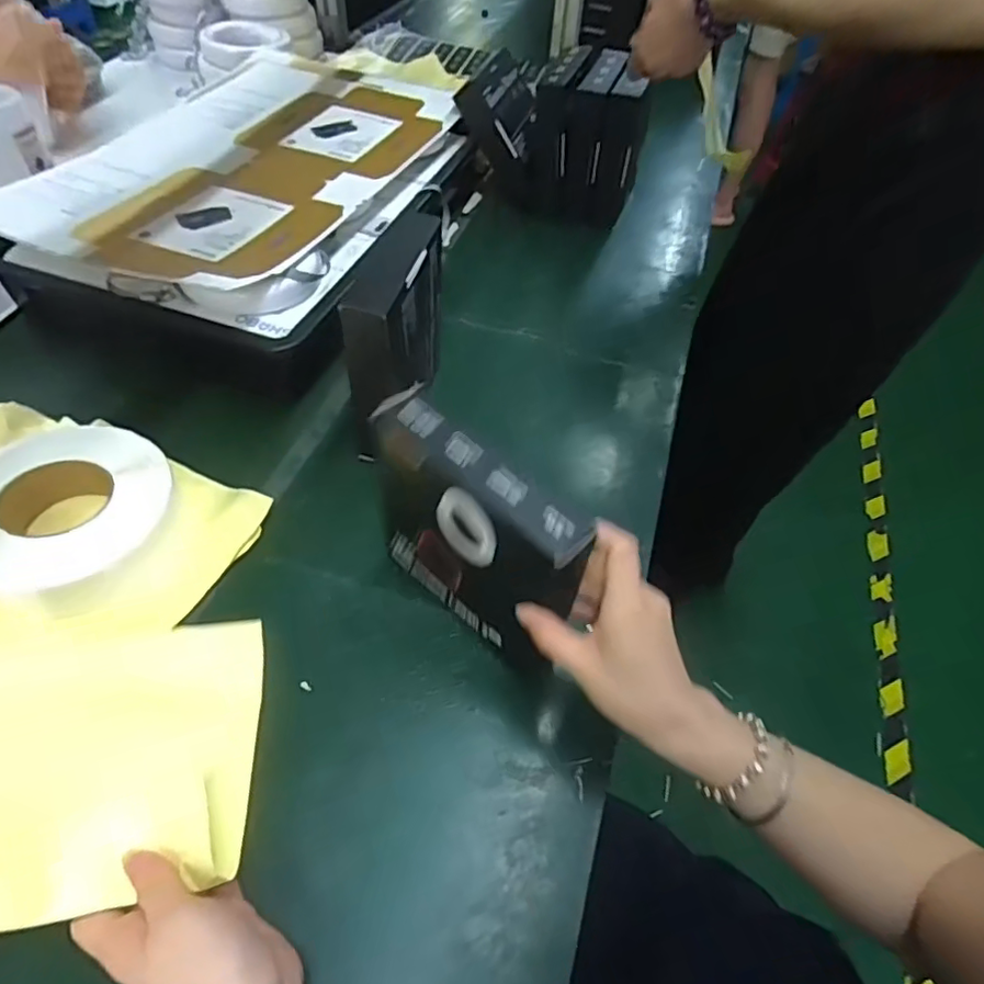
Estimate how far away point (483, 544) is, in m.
0.383
